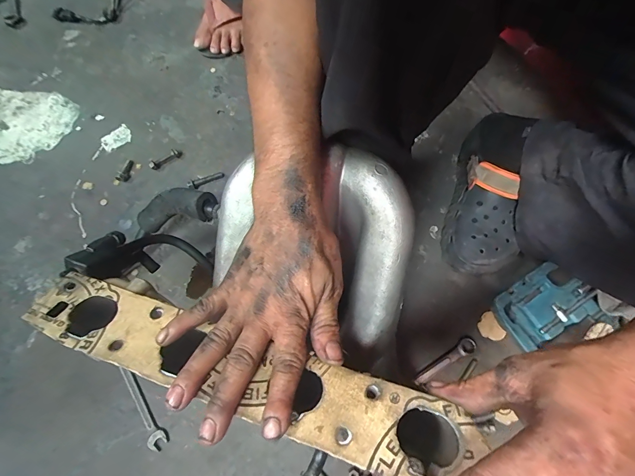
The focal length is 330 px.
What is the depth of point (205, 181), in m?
0.557
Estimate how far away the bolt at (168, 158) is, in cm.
56.9
